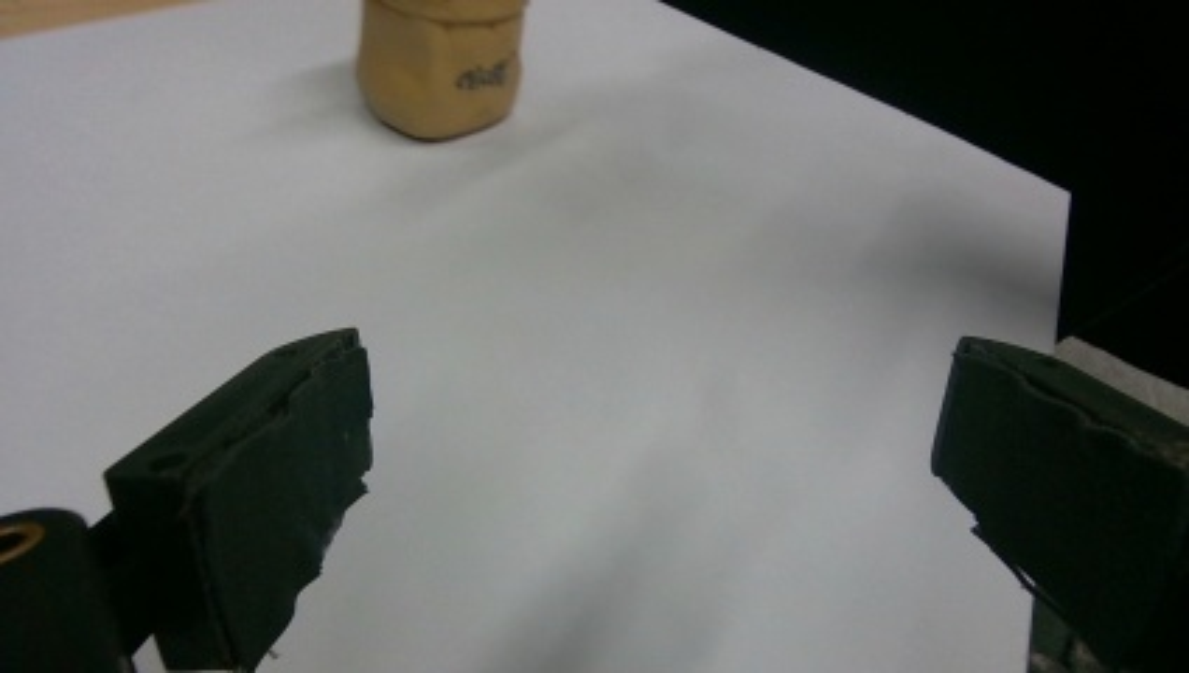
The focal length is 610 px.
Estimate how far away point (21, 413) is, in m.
0.178
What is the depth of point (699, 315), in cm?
26.7
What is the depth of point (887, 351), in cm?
27.6
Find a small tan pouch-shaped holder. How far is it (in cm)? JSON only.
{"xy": [438, 46], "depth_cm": 27.6}
